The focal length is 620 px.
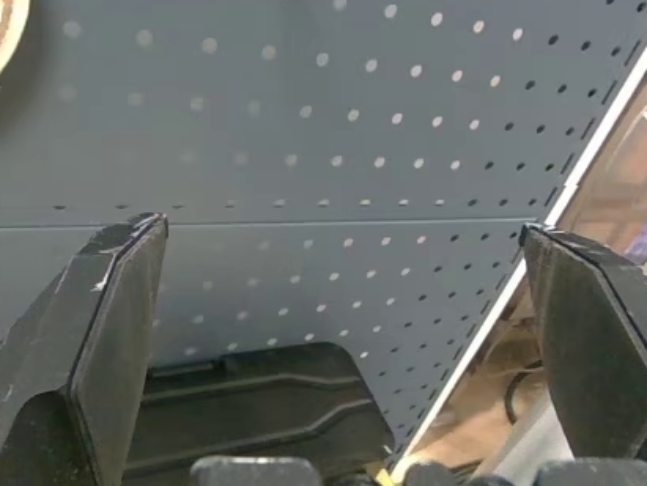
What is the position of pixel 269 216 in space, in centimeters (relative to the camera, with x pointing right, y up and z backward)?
(-2.6, 1.3, -29.9)

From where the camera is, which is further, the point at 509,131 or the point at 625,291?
the point at 509,131

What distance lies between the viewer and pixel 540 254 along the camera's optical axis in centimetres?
11.7

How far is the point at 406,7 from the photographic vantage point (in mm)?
261

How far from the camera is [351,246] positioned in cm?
33.5

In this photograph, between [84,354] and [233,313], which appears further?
[233,313]

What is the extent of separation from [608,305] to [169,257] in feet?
0.73

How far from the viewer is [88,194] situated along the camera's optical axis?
0.25 m

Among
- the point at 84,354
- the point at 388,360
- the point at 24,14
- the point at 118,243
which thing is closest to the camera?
the point at 84,354

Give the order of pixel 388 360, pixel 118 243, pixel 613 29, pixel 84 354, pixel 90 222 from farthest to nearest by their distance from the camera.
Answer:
pixel 388 360 → pixel 613 29 → pixel 90 222 → pixel 118 243 → pixel 84 354

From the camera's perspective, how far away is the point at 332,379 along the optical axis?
35.2 centimetres

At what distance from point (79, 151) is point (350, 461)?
0.654ft

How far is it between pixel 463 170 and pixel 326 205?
3.18 inches

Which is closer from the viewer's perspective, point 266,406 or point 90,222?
point 90,222

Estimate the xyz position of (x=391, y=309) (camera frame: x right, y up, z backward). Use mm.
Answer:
(41, -39, -382)

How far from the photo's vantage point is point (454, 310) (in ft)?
1.35

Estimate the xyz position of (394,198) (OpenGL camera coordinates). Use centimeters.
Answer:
(3.7, 2.4, -32.7)

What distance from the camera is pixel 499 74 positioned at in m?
0.31

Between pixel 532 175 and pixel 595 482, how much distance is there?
31.9 cm

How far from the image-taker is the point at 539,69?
1.039ft

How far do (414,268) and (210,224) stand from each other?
0.444ft

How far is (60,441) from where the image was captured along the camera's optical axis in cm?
7.8

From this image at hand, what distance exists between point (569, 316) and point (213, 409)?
24.0 centimetres
